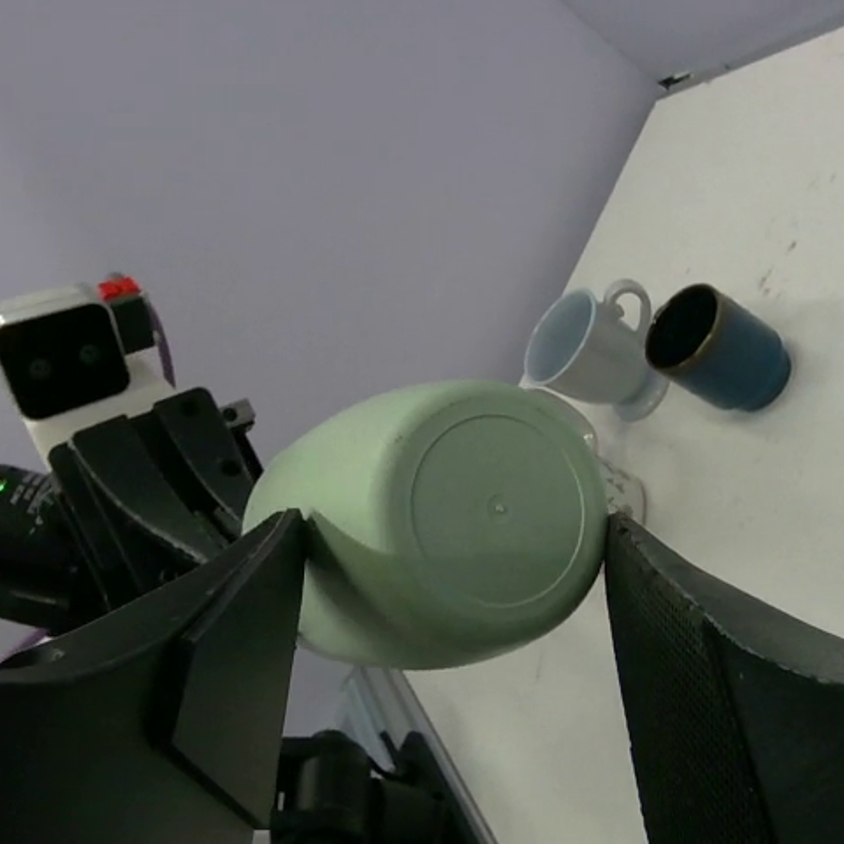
- To give the dark blue mug more sideways clearance from the pale green tumbler, which way should the dark blue mug be slid in the image, left or right?
- Right.
- If a point cloud filter discards everything beyond a cutoff distance, which of the dark blue mug or the pale green tumbler could survive while the other is cut?
- The pale green tumbler.
- Pushing the pale green tumbler in a straight line until it touches the dark blue mug: which way does the pale green tumbler travel in the camera's view, left or right?
- Right.
